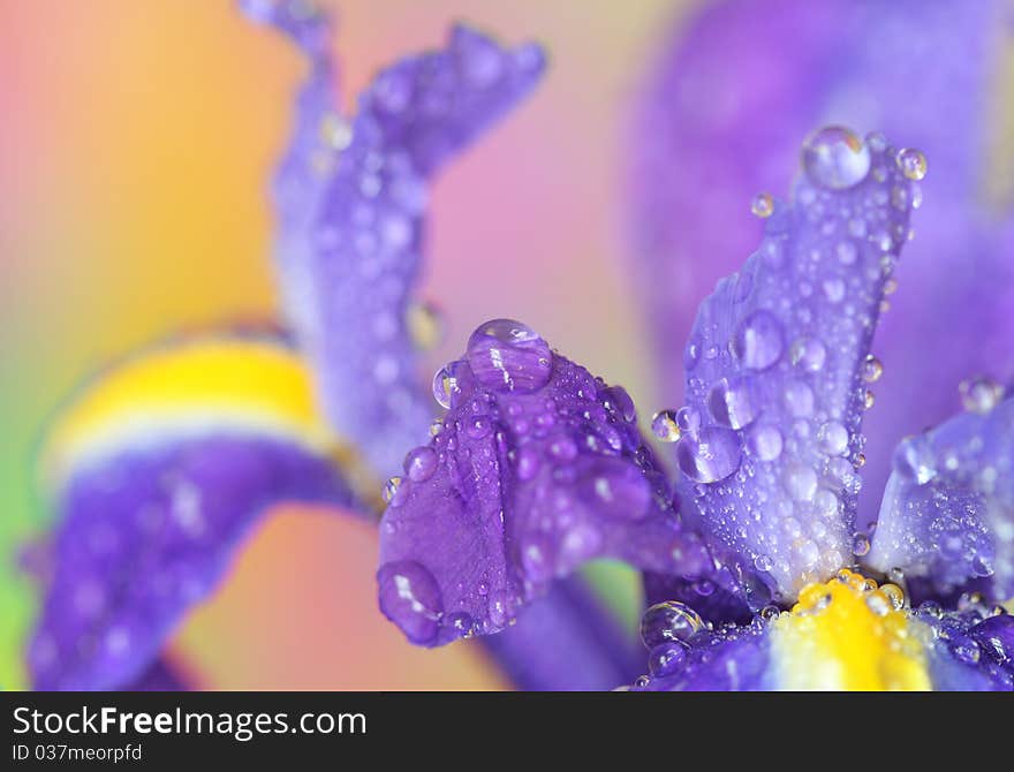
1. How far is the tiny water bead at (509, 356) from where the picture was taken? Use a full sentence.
The tiny water bead at (509, 356) appears at a camera distance of 84 mm.
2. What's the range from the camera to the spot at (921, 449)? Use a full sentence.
In this image, the depth of the spot at (921, 449) is roughly 82 mm.
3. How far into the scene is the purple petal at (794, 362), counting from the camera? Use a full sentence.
The image puts the purple petal at (794, 362) at a depth of 85 mm.
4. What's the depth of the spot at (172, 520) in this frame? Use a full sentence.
Along the camera's viewing axis, the spot at (172, 520) is 114 mm out.
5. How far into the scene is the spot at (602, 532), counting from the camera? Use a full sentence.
From where the picture was taken, the spot at (602, 532) is about 77 mm away.
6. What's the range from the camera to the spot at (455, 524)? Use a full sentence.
Seen from the camera, the spot at (455, 524) lies at a depth of 83 mm.
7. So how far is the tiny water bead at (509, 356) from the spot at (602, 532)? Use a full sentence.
Measured in 3D, the distance from the tiny water bead at (509, 356) to the spot at (602, 532) is 11 mm.
